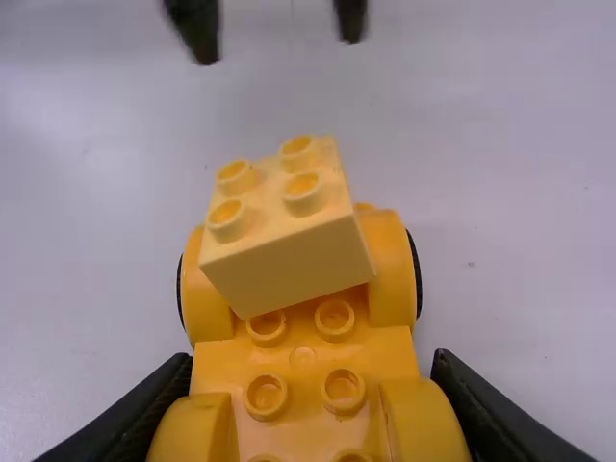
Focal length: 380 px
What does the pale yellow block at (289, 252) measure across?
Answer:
1.3 inches
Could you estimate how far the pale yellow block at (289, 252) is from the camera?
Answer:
2.9 inches
